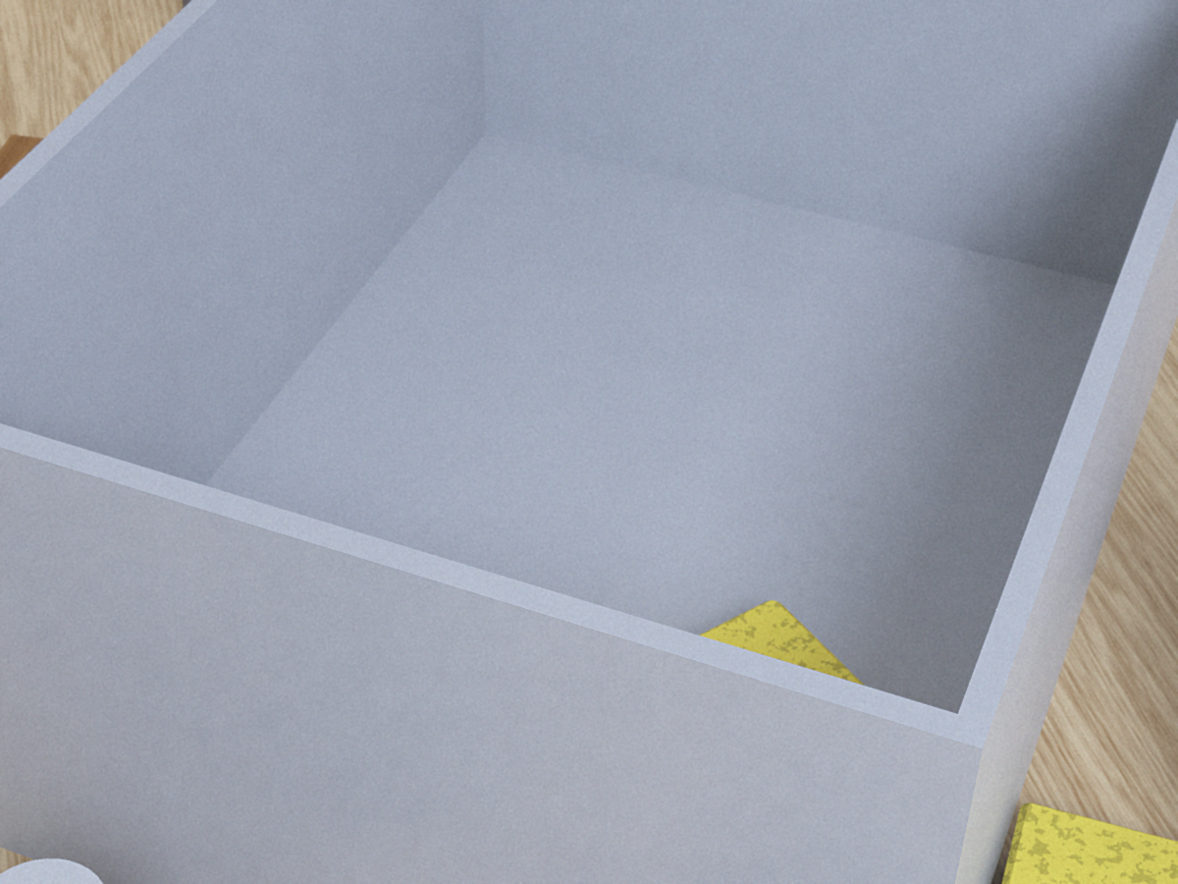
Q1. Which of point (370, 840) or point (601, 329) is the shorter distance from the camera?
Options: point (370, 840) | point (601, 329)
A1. point (370, 840)

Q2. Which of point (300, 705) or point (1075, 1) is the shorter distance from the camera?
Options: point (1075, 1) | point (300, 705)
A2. point (300, 705)

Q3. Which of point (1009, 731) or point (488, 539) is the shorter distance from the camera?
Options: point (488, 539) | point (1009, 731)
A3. point (1009, 731)

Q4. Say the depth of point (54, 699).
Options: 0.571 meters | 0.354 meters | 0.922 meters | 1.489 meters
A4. 0.571 meters

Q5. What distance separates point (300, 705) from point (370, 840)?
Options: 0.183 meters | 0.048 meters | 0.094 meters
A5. 0.048 meters

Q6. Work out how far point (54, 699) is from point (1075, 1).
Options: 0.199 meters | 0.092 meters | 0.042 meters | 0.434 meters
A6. 0.434 meters

